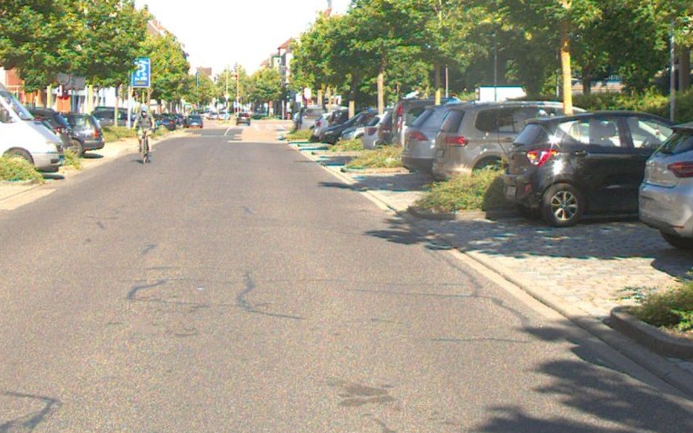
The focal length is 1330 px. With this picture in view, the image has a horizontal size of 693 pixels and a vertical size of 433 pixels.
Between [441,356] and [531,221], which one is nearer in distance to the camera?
[441,356]

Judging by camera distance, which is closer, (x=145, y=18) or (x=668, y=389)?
(x=668, y=389)

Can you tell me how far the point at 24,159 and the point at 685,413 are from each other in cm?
2439

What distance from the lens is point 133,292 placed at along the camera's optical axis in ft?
37.2

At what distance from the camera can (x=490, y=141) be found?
2461 centimetres

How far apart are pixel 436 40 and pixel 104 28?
1150 inches

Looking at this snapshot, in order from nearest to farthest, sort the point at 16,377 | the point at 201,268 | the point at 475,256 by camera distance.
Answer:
the point at 16,377 → the point at 201,268 → the point at 475,256

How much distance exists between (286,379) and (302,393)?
0.93ft

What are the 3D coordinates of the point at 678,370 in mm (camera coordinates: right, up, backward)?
(2035, -895, -8378)

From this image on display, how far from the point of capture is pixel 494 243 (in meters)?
16.2

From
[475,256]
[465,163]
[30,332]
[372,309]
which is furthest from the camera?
[465,163]

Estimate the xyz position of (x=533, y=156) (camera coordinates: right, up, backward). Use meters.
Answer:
(2.55, 0.79, -18.31)

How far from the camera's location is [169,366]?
8251 millimetres

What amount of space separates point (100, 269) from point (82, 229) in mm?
4701

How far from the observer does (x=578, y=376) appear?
8222mm

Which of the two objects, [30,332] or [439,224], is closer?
[30,332]

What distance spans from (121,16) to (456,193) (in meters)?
41.9

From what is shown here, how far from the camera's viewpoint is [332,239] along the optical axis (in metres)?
16.2

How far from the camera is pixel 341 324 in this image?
985cm

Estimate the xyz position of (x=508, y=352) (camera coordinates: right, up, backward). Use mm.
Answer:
(1045, -838, -8790)

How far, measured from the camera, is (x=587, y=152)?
1809 cm

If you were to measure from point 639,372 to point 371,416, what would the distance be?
2.11 meters

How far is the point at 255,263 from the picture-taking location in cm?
1354
